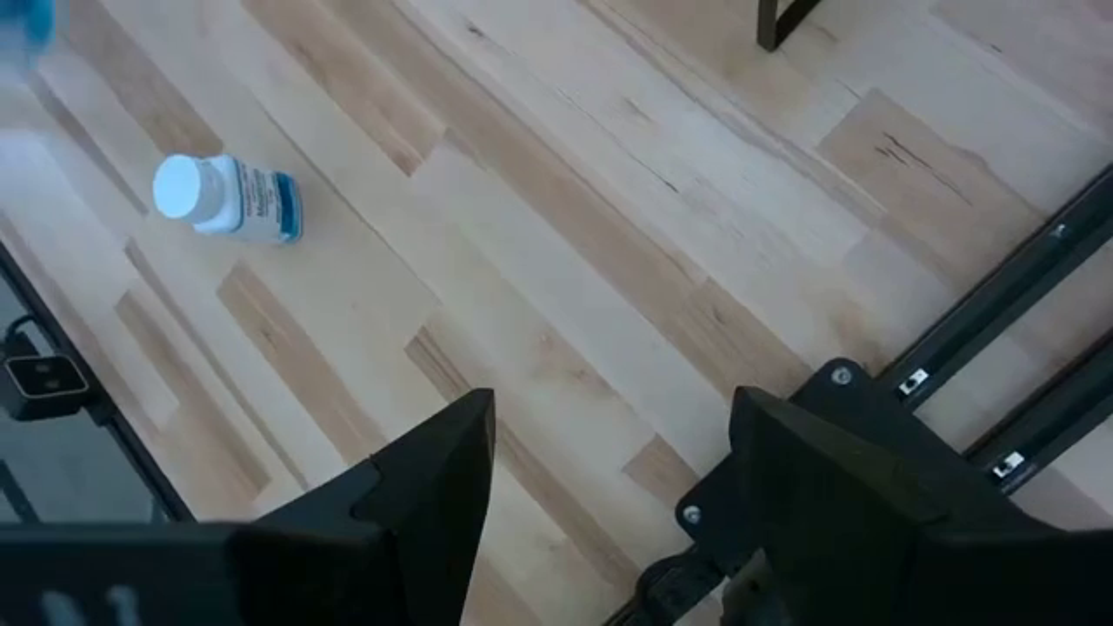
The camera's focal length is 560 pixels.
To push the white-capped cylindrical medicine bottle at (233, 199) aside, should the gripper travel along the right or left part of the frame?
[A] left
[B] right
A
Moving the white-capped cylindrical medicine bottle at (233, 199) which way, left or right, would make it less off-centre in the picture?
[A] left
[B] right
B
